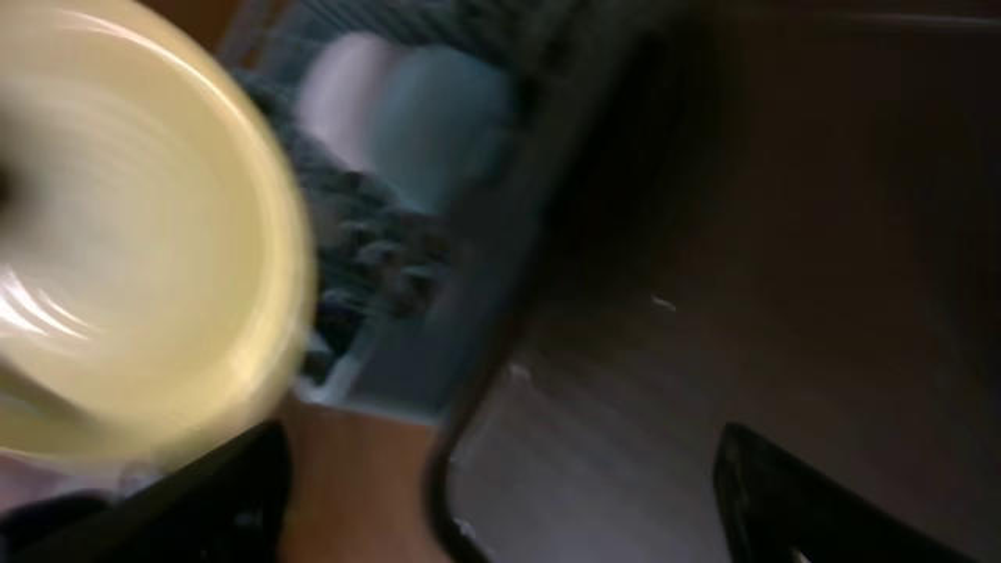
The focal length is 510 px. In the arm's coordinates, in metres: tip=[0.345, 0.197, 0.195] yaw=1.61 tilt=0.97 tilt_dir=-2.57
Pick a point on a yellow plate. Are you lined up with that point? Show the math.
Yellow plate: pixel (158, 266)
Where the gripper would land if lowered vertically: (742, 471)
Gap right in the picture ~ -0.139 m
Gap up in the picture ~ 0.068 m
Picture right, in the arm's axes = (cos(yaw), sin(yaw)) = (cos(1.61), sin(1.61)) = (-0.039, 0.999)
Picture up, in the arm's axes = (-sin(yaw), cos(yaw)) = (-0.999, -0.039)
Move = gap right * picture right + gap up * picture up = -0.139 * (-0.039, 0.999) + 0.068 * (-0.999, -0.039) = (-0.063, -0.142) m
Target = tip + move = (0.345, 0.197) + (-0.063, -0.142) = (0.282, 0.055) m
Length of the move = sqrt((-0.063)**2 + (-0.142)**2) = 0.155 m
Lined up (within 0.02 m)? 0.155 >= 0.02, so no
